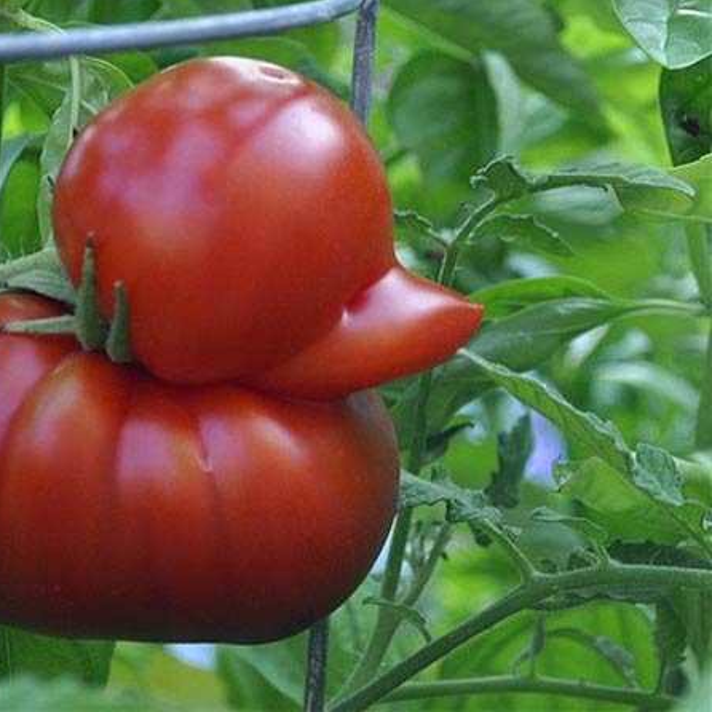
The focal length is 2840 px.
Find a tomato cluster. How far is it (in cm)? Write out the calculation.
Position in the image: (205, 388)
Opposite edges: (32, 628), (344, 110)
Size in the image = sqrt((344 - 32)**2 + (628 - 110)**2) = 605 px
True size ~ 11.9 cm
Depth = focal length * true size / size in the image = 2840 * 11.9 / 605 = 55.9 cm
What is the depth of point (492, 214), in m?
0.674
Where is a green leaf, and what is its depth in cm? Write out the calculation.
Position in the image: (514, 348)
Opposite edges: (393, 412), (652, 304)
Size in the image = sqrt((652 - 393)**2 + (412 - 304)**2) = 281 px
True size ~ 7.4 cm
Depth = focal length * true size / size in the image = 2840 * 7.4 / 281 = 74.8 cm
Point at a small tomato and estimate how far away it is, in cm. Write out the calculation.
Position in the image: (251, 233)
Opposite edges: (91, 122), (433, 364)
Size in the image = sqrt((433 - 91)**2 + (364 - 122)**2) = 419 px
True size ~ 8.2 cm
Depth = focal length * true size / size in the image = 2840 * 8.2 / 419 = 55.6 cm
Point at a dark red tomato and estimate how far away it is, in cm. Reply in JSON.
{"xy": [133, 487], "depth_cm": 55.5}
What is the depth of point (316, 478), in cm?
56.7
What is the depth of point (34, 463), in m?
0.556
